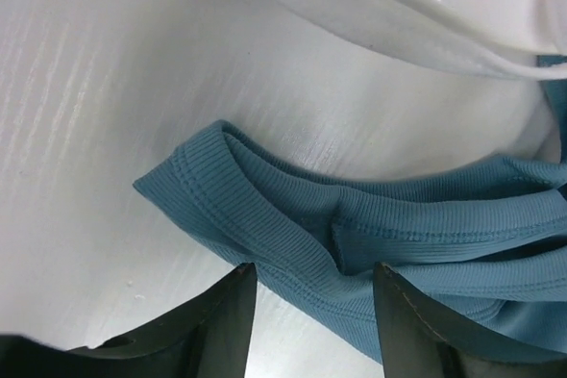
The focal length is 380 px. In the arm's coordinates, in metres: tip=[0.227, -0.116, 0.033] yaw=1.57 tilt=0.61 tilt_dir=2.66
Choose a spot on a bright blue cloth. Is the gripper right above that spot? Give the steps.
Bright blue cloth: pixel (505, 238)
Going straight down, the gripper lands at: (311, 270)
Gap right in the image ≈ 0.084 m
Gap up in the image ≈ 0.008 m
Image right, in the arm's axes = (cos(yaw), sin(yaw)) = (cos(1.57), sin(1.57)) = (0.001, 1.000)
Image up, in the arm's axes = (-sin(yaw), cos(yaw)) = (-1.000, 0.001)
Move = gap right × image right + gap up × image up = 0.084 × (0.001, 1.000) + 0.008 × (-1.000, 0.001) = (-0.008, 0.084) m
Target = tip + move = (0.227, -0.116) + (-0.008, 0.084) = (0.219, -0.032) m
Distance to move = √((-0.008)² + 0.084²) = 0.084 m
Lined up (within 0.02 m)? 0.084 ≥ 0.02, so no
